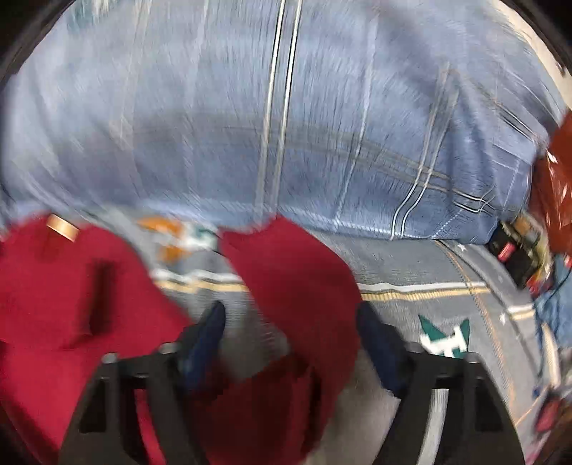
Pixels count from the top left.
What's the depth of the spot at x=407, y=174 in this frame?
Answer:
Looking through the camera, the spot at x=407, y=174 is about 18.9 cm away.
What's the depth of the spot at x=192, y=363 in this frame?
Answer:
Looking through the camera, the spot at x=192, y=363 is about 6.7 cm away.
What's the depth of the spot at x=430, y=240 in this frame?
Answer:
Looking through the camera, the spot at x=430, y=240 is about 25.0 cm away.
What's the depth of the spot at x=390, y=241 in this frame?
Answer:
Looking through the camera, the spot at x=390, y=241 is about 23.7 cm away.
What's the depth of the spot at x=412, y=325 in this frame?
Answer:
Looking through the camera, the spot at x=412, y=325 is about 16.1 cm away.
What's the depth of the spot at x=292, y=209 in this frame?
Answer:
Looking through the camera, the spot at x=292, y=209 is about 21.9 cm away.
